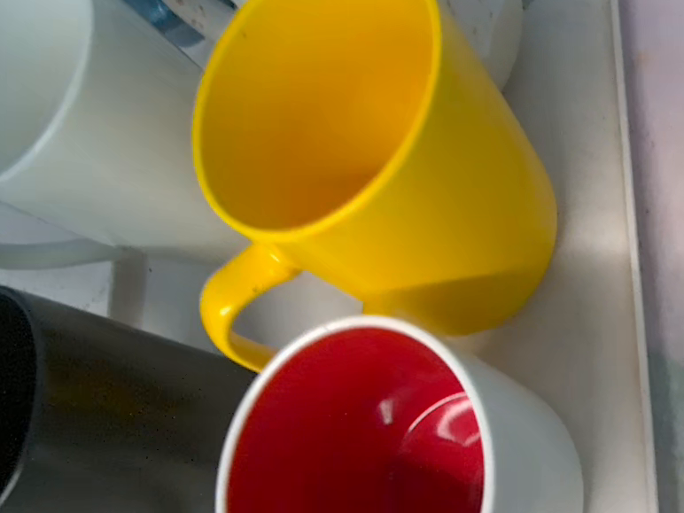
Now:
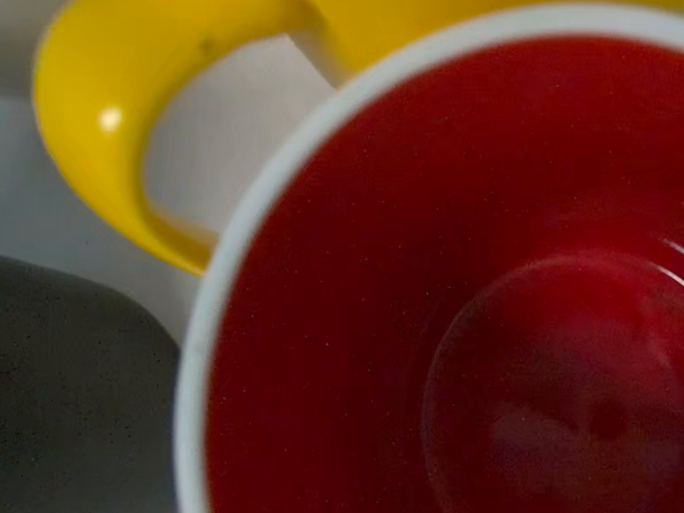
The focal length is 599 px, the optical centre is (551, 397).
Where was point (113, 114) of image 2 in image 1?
[226, 309]
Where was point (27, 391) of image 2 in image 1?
[195, 416]
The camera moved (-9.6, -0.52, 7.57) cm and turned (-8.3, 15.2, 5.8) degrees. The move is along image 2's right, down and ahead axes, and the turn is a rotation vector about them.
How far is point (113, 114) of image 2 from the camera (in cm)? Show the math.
Same point in image 1: (226, 309)
Lens distortion: small, but non-square pixels can throw off triangulation
Estimated depth: about 6.7 cm
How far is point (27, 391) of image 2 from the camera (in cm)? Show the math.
Same point in image 1: (195, 416)
Lens distortion: small
Without the rotation = (195, 416) rotated by (8.3, -15.2, -5.8) degrees = (-68, 377)
Parallax in x = -68 - 27 = -95 px
Pixels from centre = -68 - 551 = -619 px
Depth = (focal length * move right - pixels from centre * move ahead) / parallax = (599 * (-9.6) - (-619) * 7.57) / (-95) = (-5750.4 - (-4685.83)) / (-95) = -1064.57 / (-95) = 11.2 cm
